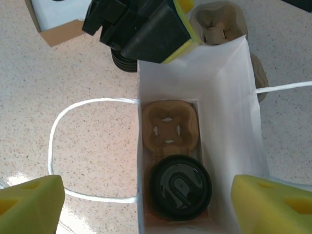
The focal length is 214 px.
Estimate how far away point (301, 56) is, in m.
0.488
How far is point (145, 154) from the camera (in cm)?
41.0
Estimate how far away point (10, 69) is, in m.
0.499
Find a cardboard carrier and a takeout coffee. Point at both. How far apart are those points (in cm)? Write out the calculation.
Cardboard carrier: at (168, 121), depth ≈ 44.5 cm
Takeout coffee: at (180, 186), depth ≈ 29.6 cm
Difference across the image ≈ 7.9 cm
Depth difference = 44.5 − 29.6 = 14.9 cm
Total distance = √(difference across the image² + depth difference²) = √(7.9² + 14.9²) = 16.9 cm
